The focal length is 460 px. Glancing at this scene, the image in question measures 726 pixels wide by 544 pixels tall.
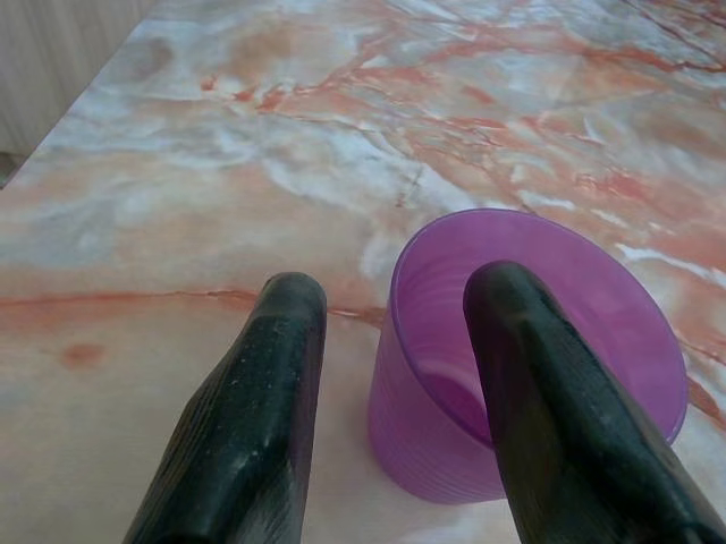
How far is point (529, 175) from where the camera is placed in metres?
0.289

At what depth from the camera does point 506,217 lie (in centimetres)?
13.5

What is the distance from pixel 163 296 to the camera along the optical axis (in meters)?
0.187

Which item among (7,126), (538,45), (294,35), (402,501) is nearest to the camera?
(402,501)

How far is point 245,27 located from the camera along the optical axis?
0.343 meters

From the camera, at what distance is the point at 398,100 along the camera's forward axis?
31.6cm

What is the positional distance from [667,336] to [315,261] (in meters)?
0.141

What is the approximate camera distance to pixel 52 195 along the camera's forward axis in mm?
211

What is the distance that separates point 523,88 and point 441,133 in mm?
114

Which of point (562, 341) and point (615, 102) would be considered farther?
point (615, 102)

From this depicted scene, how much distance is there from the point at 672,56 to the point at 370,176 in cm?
43.7

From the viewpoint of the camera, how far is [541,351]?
7.0 centimetres

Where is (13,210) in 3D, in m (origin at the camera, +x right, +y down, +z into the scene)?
(-0.155, -0.027, 0.201)

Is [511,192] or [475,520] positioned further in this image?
[511,192]

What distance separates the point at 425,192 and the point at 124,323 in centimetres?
16.4

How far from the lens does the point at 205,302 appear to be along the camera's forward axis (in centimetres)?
18.9

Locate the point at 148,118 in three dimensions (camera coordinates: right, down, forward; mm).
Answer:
(-122, -86, 257)

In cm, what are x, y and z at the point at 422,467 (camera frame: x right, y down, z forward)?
(1.6, 5.4, 12.8)

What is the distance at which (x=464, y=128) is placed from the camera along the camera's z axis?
0.309 metres

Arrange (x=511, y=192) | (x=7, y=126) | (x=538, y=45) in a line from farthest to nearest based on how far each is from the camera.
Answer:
(x=7, y=126), (x=538, y=45), (x=511, y=192)

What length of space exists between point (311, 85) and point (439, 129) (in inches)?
3.57

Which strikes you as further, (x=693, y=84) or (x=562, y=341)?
(x=693, y=84)
